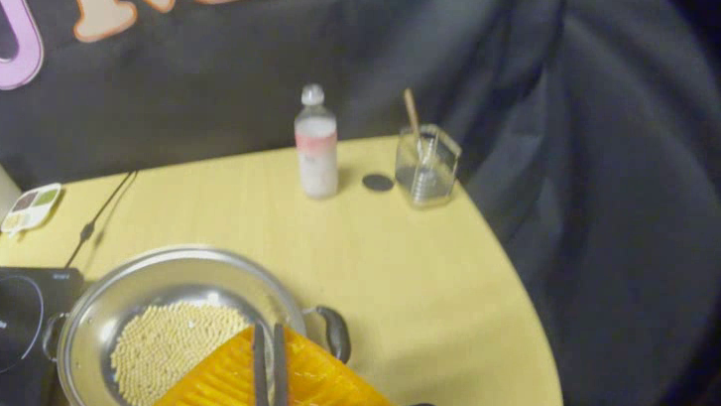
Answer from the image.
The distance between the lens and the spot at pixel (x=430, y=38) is 20.2 in.
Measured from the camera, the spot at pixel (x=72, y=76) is 13.8 in away.
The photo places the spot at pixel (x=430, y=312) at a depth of 14.5 in.
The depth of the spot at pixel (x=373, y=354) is 12.6 in.
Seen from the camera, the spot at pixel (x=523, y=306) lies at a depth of 14.6 in.
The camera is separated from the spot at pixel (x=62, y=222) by 16.4 in.
